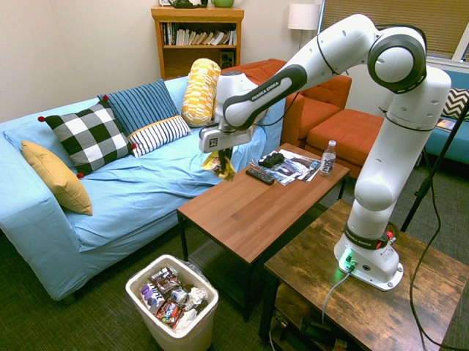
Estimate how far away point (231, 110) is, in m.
0.788
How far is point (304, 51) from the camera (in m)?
0.703
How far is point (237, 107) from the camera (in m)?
0.780
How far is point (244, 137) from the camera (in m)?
1.026
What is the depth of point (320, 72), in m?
0.703
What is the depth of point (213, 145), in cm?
96.1
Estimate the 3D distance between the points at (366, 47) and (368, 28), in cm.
3.7
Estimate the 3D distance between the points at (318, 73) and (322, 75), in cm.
1.3
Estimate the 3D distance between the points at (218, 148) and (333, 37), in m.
0.479
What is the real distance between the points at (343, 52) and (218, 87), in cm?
36.4
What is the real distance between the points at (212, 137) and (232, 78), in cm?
19.4
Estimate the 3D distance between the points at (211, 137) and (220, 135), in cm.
3.7
